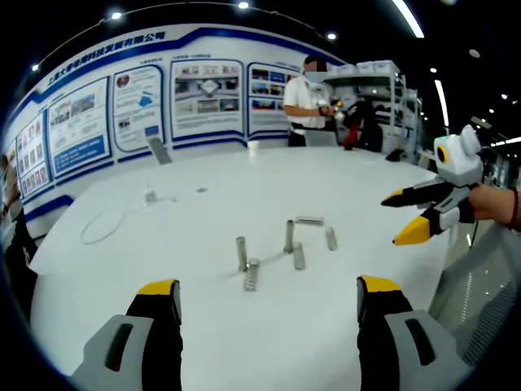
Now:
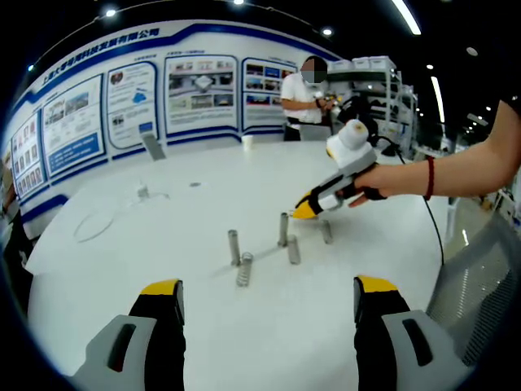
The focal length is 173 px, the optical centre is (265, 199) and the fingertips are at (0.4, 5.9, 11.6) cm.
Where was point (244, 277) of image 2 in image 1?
[251, 281]
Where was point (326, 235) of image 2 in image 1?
[331, 241]
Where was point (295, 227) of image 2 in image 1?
[300, 234]
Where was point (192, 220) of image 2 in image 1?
[199, 225]
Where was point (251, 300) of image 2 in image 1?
[257, 304]
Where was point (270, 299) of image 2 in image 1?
[276, 303]
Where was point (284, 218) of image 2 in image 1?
[290, 225]
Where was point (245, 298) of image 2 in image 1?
[251, 302]
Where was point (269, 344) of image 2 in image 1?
[274, 347]
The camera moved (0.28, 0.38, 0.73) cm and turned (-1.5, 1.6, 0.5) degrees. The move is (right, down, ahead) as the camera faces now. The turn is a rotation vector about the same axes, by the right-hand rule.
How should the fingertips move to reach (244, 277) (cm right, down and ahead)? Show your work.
In image 1: (251, 281)
Lens distortion: small
Without the rotation = (251, 281) rotated by (1.5, -1.6, -0.5) degrees = (247, 276)
Parallax in x = 247 - 244 = 3 px, too small to triangulate
Depth: about 21.3 cm
Right of the camera: about -2.7 cm
Down from the camera: about 10.3 cm
Offset = (right, down, depth) - fingertips = (-2.7, 10.3, 21.3) - (0.4, 5.9, 11.6) = (-3.1, 4.4, 9.7) cm
Is that point where the fingertips would close? no
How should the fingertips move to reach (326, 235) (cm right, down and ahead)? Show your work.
In image 1: (331, 241)
Lens distortion: small
Without the rotation = (331, 241) rotated by (1.5, -1.6, -0.5) degrees = (325, 235)
Parallax in x = 325 - 326 = -1 px, too small to triangulate
Depth: about 28.3 cm
Right of the camera: about 10.7 cm
Down from the camera: about 6.1 cm
Offset = (right, down, depth) - fingertips = (10.7, 6.1, 28.3) - (0.4, 5.9, 11.6) = (10.3, 0.2, 16.7) cm
Is that point where the fingertips would close? no
